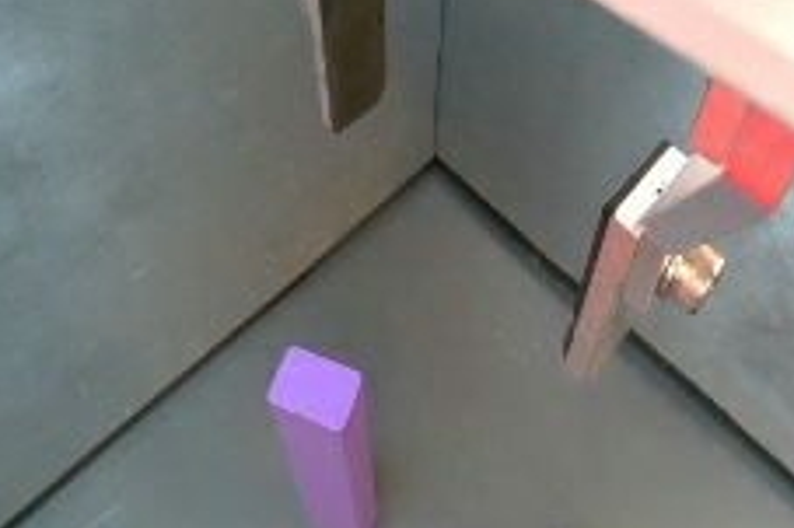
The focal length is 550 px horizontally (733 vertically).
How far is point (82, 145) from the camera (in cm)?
29.1
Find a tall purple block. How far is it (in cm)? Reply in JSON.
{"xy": [320, 407], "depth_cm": 20.7}
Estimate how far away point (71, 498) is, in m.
0.296
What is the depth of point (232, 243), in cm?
33.5
